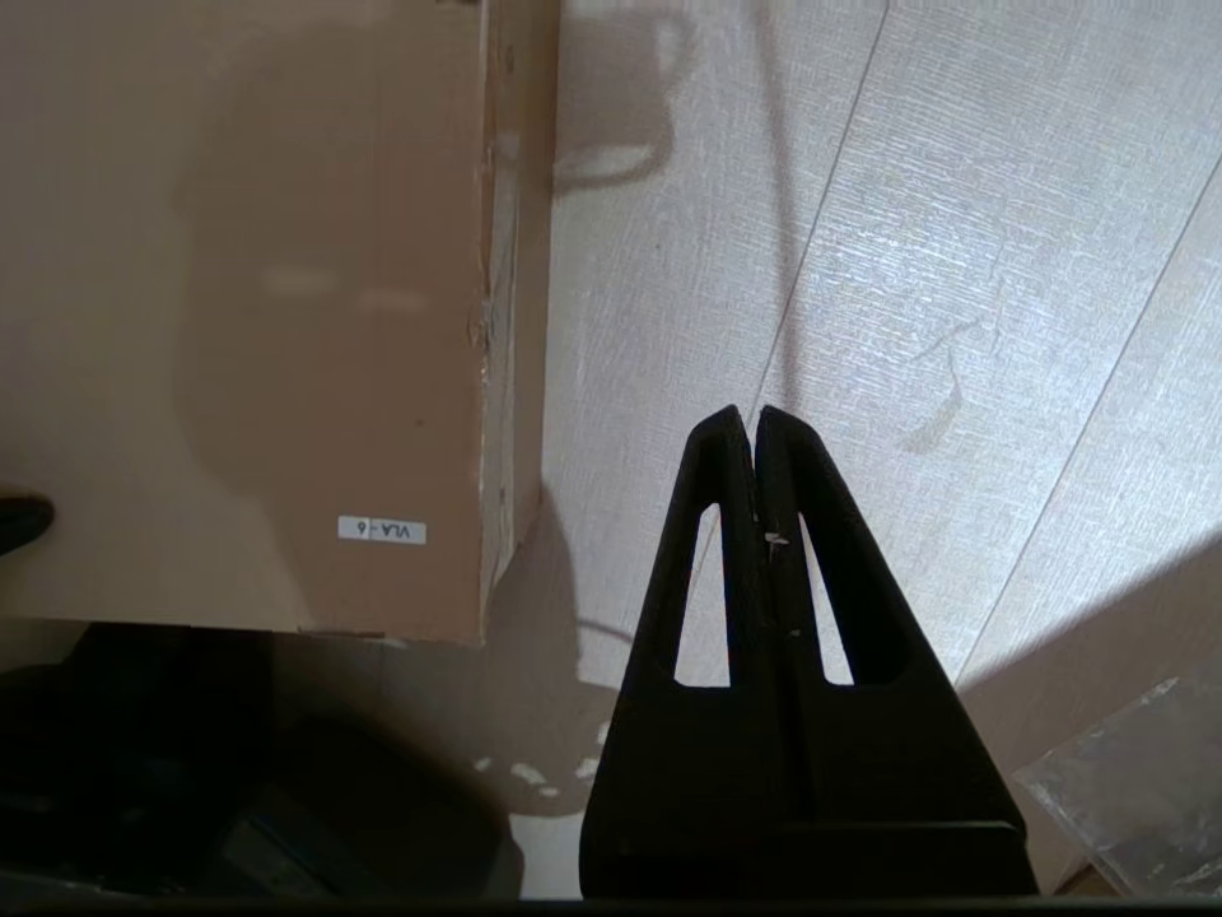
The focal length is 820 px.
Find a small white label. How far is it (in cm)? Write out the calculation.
Position in the image: (381, 530)
Opposite edges: (337, 526), (426, 533)
Size in the image = sqrt((426 - 337)^2 + (533 - 526)^2) = 89 px
Physical size ≈ 4.2 cm
Depth = focal length * physical size / size in the image = 820 * 4.2 / 89 = 38.7 cm
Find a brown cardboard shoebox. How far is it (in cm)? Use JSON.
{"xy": [185, 256], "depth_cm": 34.4}
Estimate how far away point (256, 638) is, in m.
0.579
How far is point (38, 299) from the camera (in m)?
0.352
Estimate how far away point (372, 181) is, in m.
0.332
